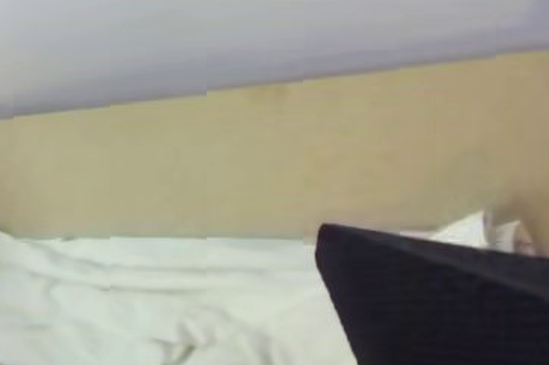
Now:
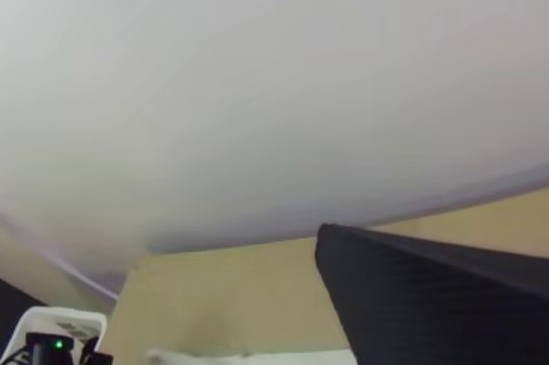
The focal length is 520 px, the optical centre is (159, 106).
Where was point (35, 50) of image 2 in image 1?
out of view
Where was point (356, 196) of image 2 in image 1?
[207, 56]
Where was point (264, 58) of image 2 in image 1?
out of view
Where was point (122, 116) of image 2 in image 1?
out of view
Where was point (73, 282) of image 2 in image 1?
out of view
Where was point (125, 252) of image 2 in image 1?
out of view
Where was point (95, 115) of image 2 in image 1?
out of view
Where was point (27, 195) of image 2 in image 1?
out of view
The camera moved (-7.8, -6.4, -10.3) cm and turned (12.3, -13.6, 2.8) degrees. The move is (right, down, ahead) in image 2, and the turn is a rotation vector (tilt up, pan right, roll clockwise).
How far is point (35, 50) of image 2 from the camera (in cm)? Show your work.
Match in image 1: out of view, so can't triangulate
Depth ≈ 69.0 cm
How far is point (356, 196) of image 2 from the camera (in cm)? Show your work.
Match in image 1: (207, 56)
Lens distortion: too large to triangulate
Depth ≈ 69.9 cm
